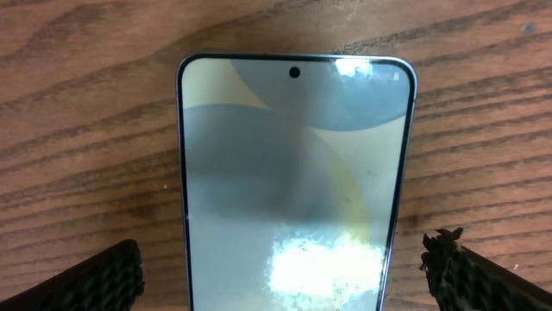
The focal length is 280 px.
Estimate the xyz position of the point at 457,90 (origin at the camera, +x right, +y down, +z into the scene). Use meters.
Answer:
(0.061, -0.022, 0.094)

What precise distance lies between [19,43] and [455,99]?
0.494 feet

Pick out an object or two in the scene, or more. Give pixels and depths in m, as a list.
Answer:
- phone [293, 165]: 0.094 m

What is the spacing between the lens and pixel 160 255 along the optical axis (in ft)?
0.376

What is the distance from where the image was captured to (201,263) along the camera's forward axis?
4.17 inches

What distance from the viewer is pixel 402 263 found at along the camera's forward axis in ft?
0.366

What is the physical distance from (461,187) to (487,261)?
0.034 metres

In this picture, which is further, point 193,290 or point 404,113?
point 193,290

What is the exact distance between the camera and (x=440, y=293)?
0.088 metres

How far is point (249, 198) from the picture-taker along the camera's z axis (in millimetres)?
98

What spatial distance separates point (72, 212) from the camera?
0.364 ft

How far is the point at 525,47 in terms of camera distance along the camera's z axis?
0.296 feet

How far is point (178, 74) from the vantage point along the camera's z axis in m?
0.089

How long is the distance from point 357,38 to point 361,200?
0.054 metres

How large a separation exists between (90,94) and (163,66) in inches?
1.14

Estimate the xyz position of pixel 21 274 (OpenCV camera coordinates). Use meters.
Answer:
(-0.109, 0.051, 0.119)
